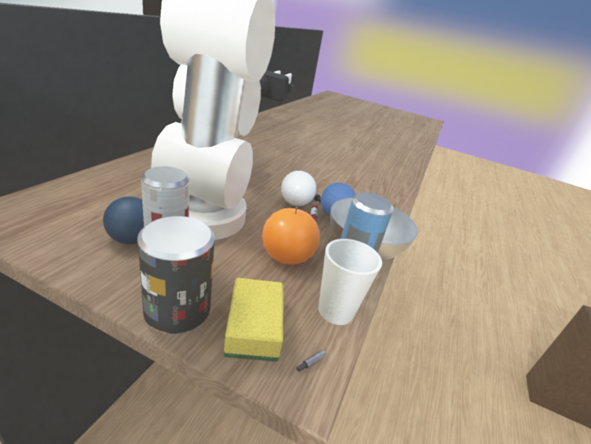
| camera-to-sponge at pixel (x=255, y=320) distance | 14.8 inches |
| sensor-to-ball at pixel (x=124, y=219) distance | 18.0 inches |
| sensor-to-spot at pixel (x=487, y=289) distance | 81.4 inches |
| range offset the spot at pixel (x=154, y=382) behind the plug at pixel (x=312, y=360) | 34.5 inches |
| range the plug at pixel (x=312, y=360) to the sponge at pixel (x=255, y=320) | 2.9 inches |
